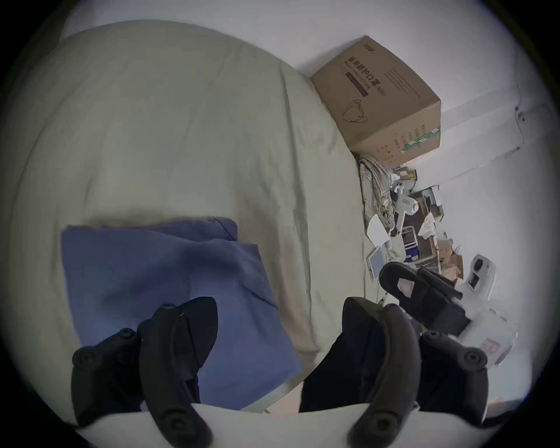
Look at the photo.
**Question:** In three-dimensional space, how far apart are pixel <211, 271> and pixel <194, 293>?
**Answer:** 0.030 m

**Question:** What's the length of the vector from pixel <269, 237> to pixel <142, 296>?
**Answer:** 0.174 m

**Question:** Depth reading at pixel <269, 237>?
**Answer:** 0.234 m

**Question:** Estimate how far from the lens pixel <211, 271> is.
**Answer:** 0.157 m

